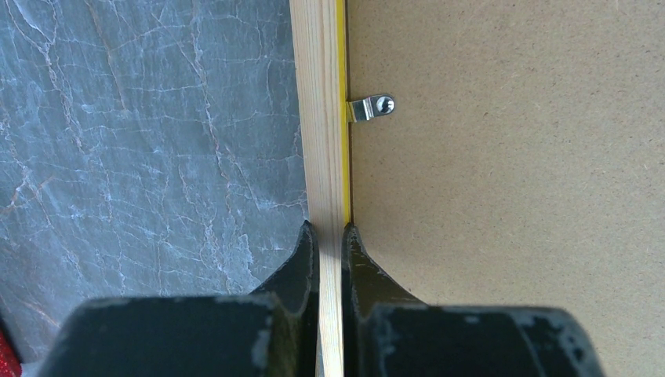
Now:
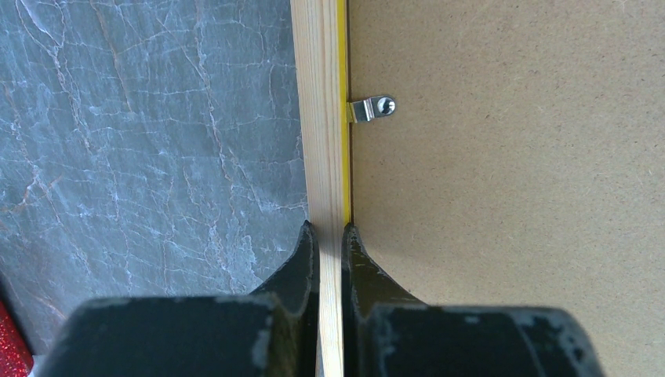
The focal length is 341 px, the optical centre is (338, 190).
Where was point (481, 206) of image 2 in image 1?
[480, 200]
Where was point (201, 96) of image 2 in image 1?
[197, 92]
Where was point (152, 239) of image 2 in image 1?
[146, 240]
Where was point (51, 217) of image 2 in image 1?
[41, 220]
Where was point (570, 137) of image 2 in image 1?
[569, 129]
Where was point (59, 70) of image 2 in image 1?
[51, 67]
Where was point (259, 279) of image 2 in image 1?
[256, 279]
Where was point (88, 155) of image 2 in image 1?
[80, 155]
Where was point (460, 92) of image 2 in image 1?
[460, 85]
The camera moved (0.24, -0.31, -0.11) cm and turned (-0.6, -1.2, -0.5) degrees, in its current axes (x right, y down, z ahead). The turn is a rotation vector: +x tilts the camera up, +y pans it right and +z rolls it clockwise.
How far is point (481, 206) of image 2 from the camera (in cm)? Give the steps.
In image 1: (480, 200)
Lens distortion: small
Without the rotation = (480, 200) rotated by (0.6, 1.2, 0.5) degrees = (488, 198)
Parallax in y = 198 - 206 = -8 px, too small to triangulate
Estimated depth ≈ 12.8 cm
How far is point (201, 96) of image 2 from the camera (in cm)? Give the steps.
In image 1: (197, 92)
Lens distortion: small
Without the rotation = (197, 92) rotated by (0.6, 1.2, 0.5) degrees = (206, 88)
Parallax in y = 88 - 96 = -8 px, too small to triangulate
Estimated depth ≈ 15.3 cm
